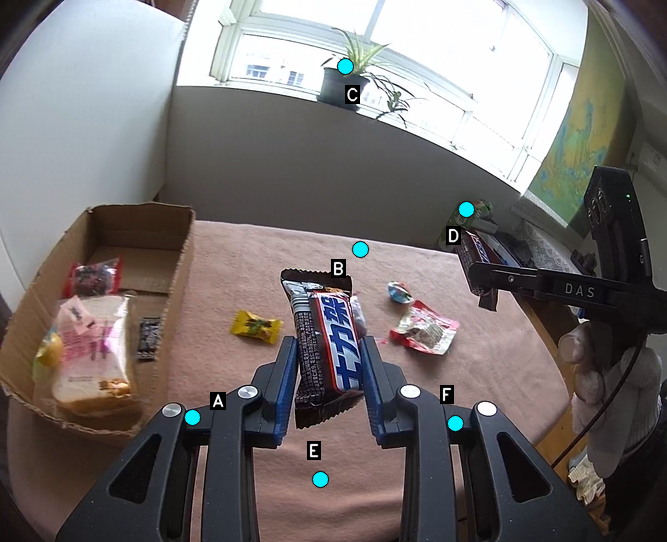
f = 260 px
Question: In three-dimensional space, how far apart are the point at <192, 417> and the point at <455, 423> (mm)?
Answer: Roughly 84 millimetres.

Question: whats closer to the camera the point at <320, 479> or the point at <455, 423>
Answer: The point at <455, 423> is the nearer one.

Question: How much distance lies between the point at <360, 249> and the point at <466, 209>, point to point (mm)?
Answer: Best guess: 756 millimetres.

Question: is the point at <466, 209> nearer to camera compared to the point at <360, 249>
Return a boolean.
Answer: false

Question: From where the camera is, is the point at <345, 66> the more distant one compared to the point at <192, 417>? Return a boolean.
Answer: true

